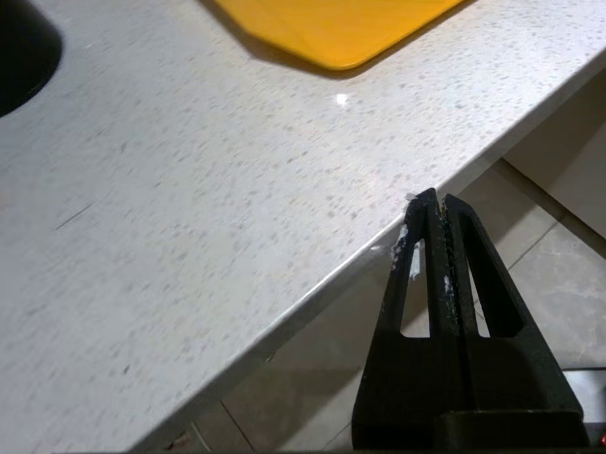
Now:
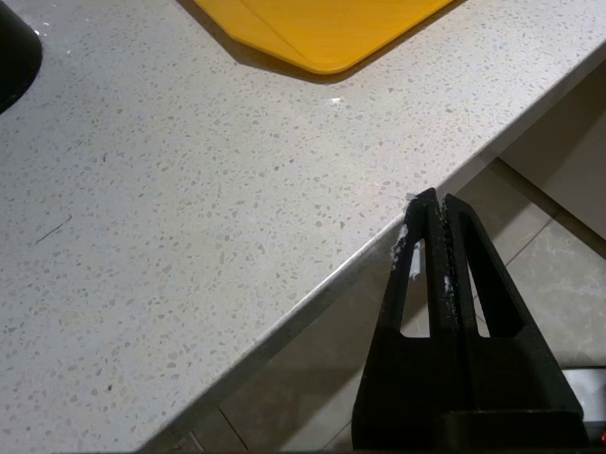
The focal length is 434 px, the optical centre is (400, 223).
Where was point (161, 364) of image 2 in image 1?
[175, 348]
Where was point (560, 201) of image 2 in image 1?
[565, 203]
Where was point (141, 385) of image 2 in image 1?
[156, 367]
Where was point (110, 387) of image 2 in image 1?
[127, 368]
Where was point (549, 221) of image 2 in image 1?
[554, 224]
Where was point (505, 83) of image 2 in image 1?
[515, 81]
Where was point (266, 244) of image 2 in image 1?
[279, 233]
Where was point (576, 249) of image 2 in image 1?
[581, 252]
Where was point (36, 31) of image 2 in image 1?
[58, 26]
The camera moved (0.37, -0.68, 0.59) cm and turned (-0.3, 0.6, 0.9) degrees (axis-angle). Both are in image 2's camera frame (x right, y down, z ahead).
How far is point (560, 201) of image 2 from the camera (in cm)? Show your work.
In image 1: (565, 203)
Lens distortion: small
Corrected for the turn = (565, 203) rotated by (0.3, -0.6, -0.9) degrees = (560, 198)
Shift in y = 198 - 201 = -3 px, too small to triangulate
Estimated depth ≈ 112.2 cm
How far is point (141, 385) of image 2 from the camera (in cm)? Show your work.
In image 1: (156, 367)
Lens distortion: small
Corrected for the turn = (156, 367) rotated by (0.3, -0.6, -0.9) degrees = (153, 369)
Shift in y = 369 - 385 = -16 px
Pixels from centre = 369 - 223 = 146 px
Depth = (focal length * move down - pixels from centre * move ahead) / shift = (434 * (-0.68) - 146 * 0.59) / (-16) = (-295.12 - 86.14) / (-16) = -381.26 / (-16) = 23.8 cm
